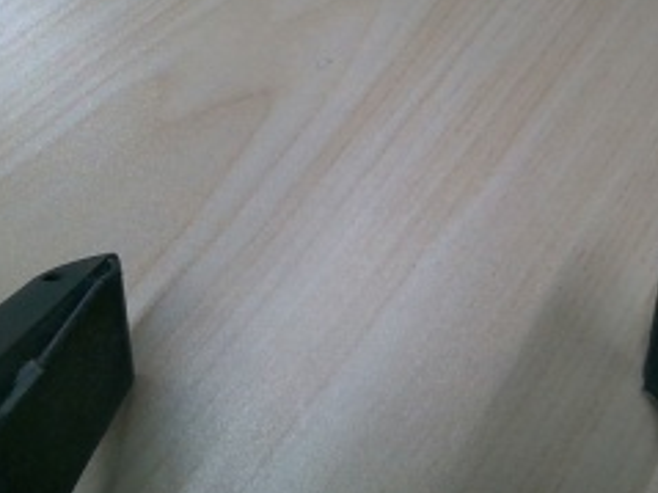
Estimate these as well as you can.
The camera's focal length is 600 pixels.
In this picture, how far from the camera is the surface at 552,194?
A) 5 in
B) 3 in
C) 1 in
Answer: A) 5 in
Please tell me the depth of the surface at 430,450 as seen from the camera. Answer in inches. Round it.
Answer: 4 in
how far away is the surface at 400,122 from the surface at 400,375
A) 8 in
B) 1 in
C) 4 in
D) 2 in
Answer: D) 2 in
Estimate the camera's range to the surface at 414,356.
A) 4 in
B) 2 in
Answer: A) 4 in
Which is nearer to the camera, would you say: the surface at 400,122 or the surface at 400,375?
A) the surface at 400,375
B) the surface at 400,122
Answer: A) the surface at 400,375
How far away does the surface at 353,400 sit from the point where this was shot? Answer in inches. Round it.
Answer: 4 in
